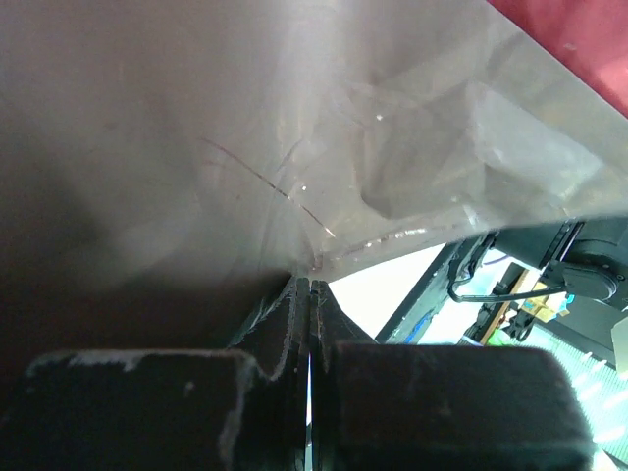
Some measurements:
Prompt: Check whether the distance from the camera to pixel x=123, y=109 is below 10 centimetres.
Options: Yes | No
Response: Yes

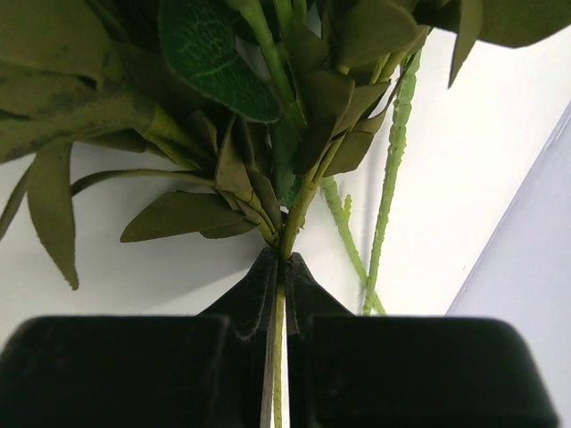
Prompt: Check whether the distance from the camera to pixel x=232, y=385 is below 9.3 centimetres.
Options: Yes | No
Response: Yes

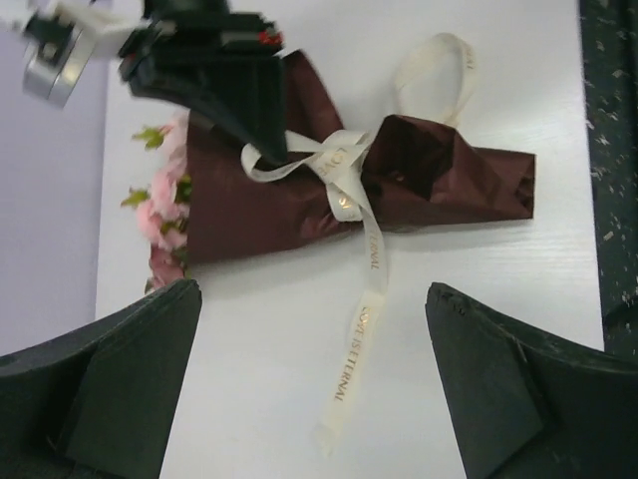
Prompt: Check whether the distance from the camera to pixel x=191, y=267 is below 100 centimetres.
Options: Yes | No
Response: Yes

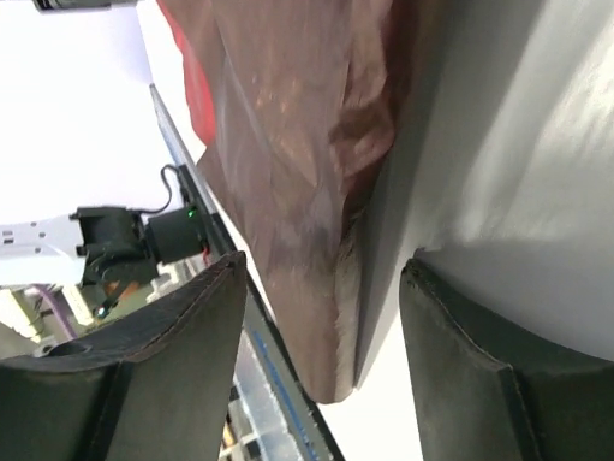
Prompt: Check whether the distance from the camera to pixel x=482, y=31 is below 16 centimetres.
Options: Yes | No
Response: Yes

